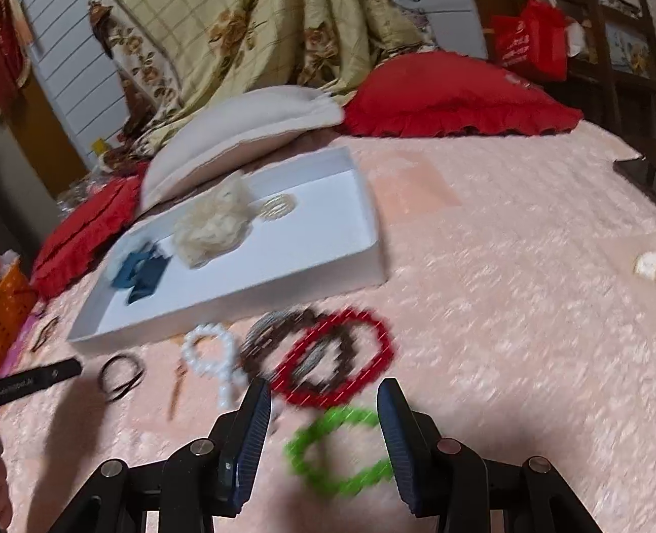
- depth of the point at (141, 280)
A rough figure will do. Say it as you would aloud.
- Twenty-nine centimetres
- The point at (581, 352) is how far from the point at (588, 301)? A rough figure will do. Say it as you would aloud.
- Four centimetres
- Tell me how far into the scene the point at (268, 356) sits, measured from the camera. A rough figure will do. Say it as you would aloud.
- Nineteen centimetres
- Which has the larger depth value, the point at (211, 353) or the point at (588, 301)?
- The point at (211, 353)
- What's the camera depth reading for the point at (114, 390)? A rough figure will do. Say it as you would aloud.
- Twenty-one centimetres
